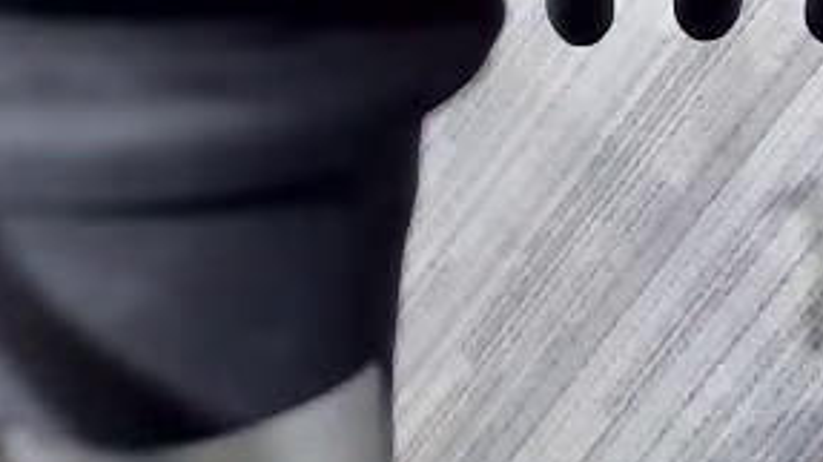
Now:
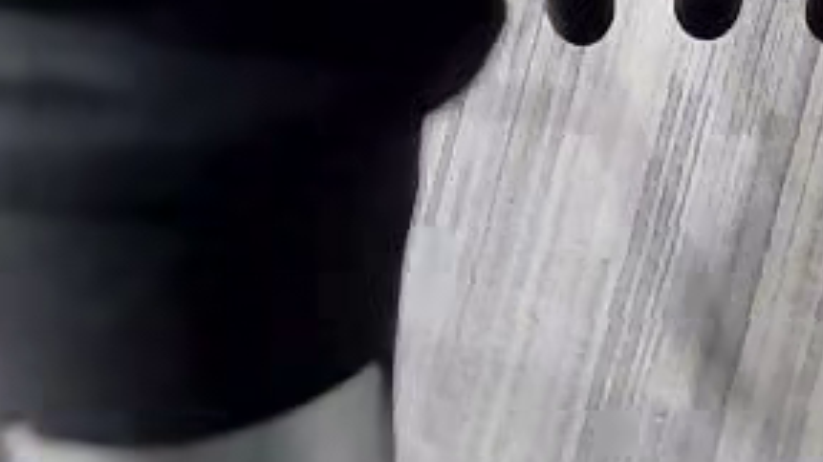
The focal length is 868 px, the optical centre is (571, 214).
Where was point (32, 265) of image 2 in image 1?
on the gripper
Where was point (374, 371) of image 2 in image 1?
on the gripper
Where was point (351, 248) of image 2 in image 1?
on the gripper
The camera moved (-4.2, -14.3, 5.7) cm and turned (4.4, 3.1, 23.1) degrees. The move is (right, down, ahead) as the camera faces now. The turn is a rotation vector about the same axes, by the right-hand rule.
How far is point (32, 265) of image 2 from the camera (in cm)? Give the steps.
Match in image 1: it moves with the camera, so can't triangulate
Depth ≈ 5.5 cm
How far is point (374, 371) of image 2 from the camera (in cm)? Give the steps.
Match in image 1: it moves with the camera, so can't triangulate
Depth ≈ 6.9 cm
